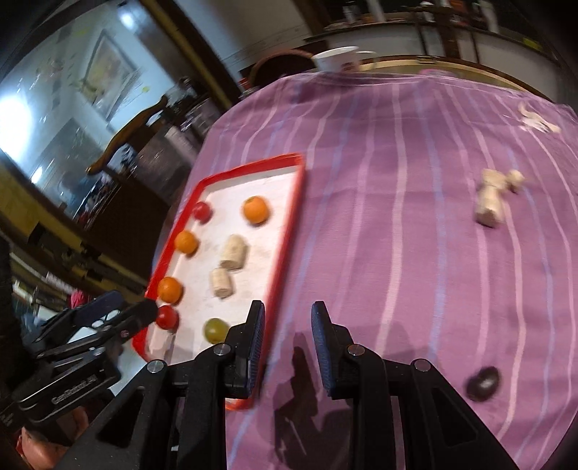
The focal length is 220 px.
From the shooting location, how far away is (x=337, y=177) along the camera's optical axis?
10.04 inches

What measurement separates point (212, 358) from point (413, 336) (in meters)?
0.144

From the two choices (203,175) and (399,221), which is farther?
(203,175)

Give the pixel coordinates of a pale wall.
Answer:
(32, 108)

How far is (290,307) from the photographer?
19.8 centimetres

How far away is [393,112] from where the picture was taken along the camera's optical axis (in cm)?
28.5

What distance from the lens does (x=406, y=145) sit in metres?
0.236

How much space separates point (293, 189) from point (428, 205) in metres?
0.146

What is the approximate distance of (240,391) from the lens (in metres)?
0.065

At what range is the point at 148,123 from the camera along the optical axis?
60.3 centimetres

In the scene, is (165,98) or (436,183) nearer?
(436,183)

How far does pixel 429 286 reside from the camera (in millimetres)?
152

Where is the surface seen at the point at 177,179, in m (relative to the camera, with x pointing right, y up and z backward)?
(-0.388, 0.249, -0.700)

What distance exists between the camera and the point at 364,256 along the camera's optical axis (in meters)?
0.193

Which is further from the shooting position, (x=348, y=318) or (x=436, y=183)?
(x=436, y=183)

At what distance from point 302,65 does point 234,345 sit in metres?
1.781

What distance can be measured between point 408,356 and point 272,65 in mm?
1890

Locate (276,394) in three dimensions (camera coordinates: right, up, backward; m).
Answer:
(-0.008, -0.124, -0.160)
